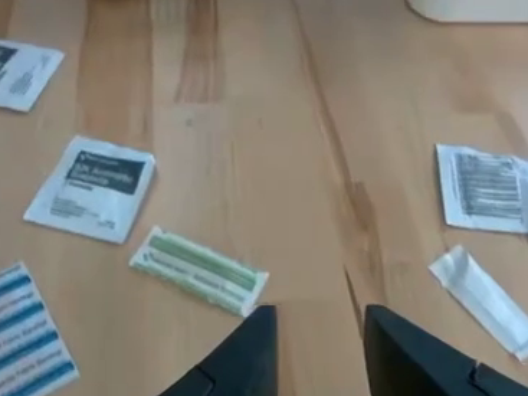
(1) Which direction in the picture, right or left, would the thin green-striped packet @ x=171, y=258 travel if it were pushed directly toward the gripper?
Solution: right
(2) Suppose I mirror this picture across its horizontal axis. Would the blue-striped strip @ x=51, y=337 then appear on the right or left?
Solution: left
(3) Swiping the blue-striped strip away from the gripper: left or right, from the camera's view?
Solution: left
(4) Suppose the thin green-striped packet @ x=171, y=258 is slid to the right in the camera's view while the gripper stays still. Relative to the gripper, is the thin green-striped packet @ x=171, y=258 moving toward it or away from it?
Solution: toward it
